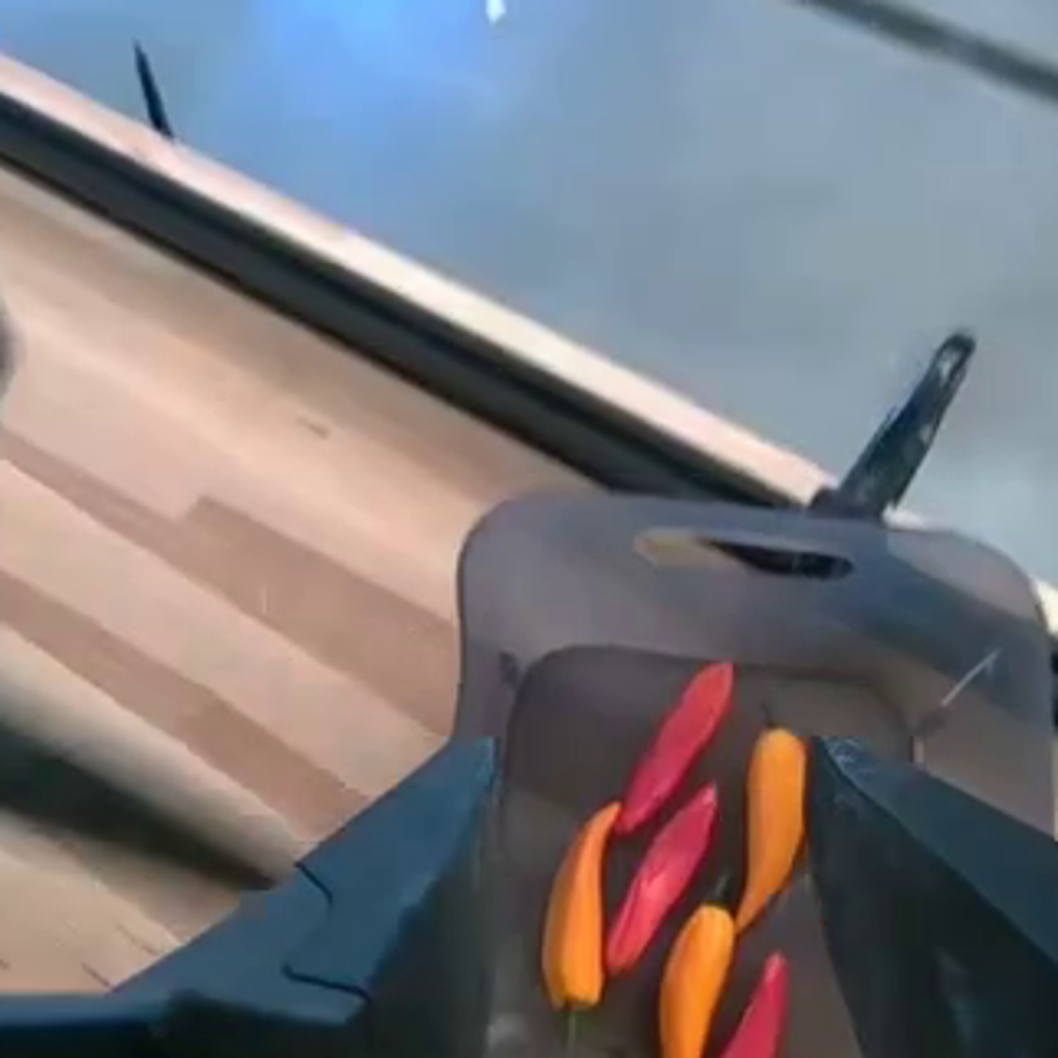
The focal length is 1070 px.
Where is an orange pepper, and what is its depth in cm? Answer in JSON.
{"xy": [573, 964], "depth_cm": 28.0}
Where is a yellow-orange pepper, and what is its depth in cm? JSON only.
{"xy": [777, 754], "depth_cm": 30.4}
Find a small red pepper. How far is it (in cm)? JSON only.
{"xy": [691, 724], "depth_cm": 30.9}
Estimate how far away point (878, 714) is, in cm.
32.0
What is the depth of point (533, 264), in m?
1.483
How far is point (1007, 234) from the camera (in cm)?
149.7
